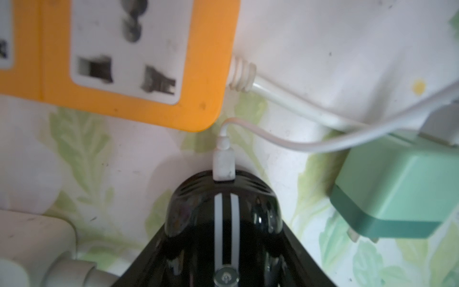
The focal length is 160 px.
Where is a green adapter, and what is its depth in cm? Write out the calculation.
Location: (394, 196)
Edge pixels: (394, 133), (394, 237)
Span in the image = 237 − 133 = 104 px
Actual span ≈ 4.7 cm
Depth = focal length × actual span / span in the image = 160 × 4.7 / 104 = 7.2 cm
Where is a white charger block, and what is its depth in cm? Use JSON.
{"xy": [37, 239], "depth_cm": 7.8}
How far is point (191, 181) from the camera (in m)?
0.086
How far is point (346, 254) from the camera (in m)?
0.110
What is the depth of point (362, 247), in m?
0.110
